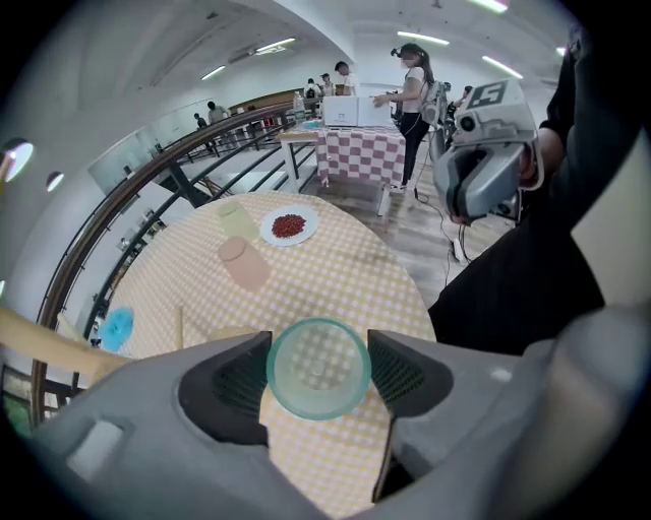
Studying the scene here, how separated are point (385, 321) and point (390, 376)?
0.21 m

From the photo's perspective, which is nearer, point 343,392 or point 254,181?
point 343,392

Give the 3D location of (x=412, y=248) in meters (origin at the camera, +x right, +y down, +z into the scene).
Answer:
(0.826, -0.075, 1.266)

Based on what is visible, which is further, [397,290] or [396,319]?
[397,290]

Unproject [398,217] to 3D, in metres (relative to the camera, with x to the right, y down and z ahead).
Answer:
(0.817, -0.412, 1.499)

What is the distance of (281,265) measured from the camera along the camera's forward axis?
0.33m

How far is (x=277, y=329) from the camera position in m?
0.25

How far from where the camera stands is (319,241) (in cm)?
36.0

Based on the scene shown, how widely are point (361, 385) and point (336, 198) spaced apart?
1854mm

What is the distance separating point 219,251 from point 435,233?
1.76m

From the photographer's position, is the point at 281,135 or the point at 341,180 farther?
the point at 341,180

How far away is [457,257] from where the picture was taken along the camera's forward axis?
43.91 inches

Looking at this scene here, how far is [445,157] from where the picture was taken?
0.13 m

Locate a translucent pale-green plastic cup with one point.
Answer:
[318, 365]

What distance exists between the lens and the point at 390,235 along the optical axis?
137.3 centimetres

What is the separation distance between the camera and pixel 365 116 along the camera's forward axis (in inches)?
37.57

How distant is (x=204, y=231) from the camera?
0.42m

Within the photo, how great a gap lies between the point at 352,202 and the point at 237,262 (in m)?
1.66
